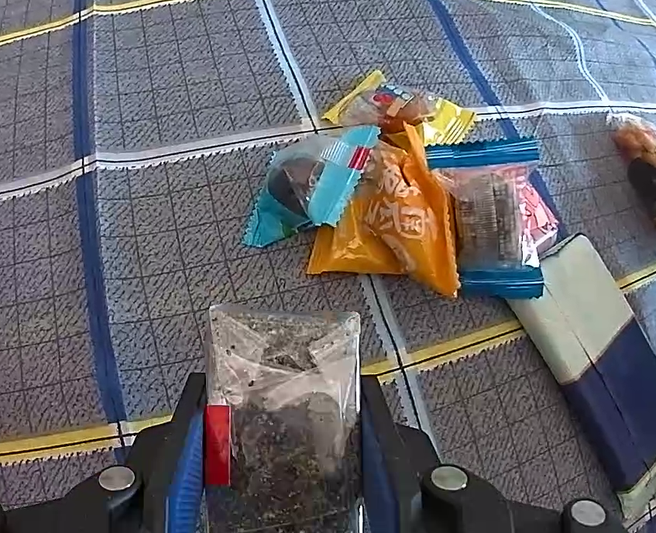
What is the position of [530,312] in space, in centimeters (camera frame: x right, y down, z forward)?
(8.1, 1.8, 17.8)

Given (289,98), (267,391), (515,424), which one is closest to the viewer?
(267,391)

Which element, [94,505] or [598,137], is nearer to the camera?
[94,505]

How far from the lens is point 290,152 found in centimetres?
16.5

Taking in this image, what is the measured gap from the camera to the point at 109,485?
0.070m

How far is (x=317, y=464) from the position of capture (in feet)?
0.316

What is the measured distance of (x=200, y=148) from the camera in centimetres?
19.2

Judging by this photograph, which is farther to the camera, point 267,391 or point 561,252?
point 561,252

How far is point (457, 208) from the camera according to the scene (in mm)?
162

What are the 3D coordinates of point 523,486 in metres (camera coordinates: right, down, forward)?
(0.078, 0.085, 0.162)

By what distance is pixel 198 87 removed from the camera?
0.671 feet

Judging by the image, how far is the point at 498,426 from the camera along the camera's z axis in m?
0.170

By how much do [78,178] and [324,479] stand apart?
5.95 inches

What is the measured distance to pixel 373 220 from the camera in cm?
17.1

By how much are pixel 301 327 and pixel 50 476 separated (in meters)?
0.110

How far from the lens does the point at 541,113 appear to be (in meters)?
0.241

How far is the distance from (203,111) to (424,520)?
0.185m

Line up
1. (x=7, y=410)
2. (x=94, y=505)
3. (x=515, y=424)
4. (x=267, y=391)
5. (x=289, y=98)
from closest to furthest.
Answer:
(x=94, y=505)
(x=267, y=391)
(x=7, y=410)
(x=515, y=424)
(x=289, y=98)

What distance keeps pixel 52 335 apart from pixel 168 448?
9.9cm

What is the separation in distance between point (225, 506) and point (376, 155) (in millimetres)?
132

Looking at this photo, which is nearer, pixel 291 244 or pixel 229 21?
pixel 291 244

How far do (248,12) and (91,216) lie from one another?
0.468 feet

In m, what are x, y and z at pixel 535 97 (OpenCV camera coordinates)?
(0.121, -0.096, 0.245)
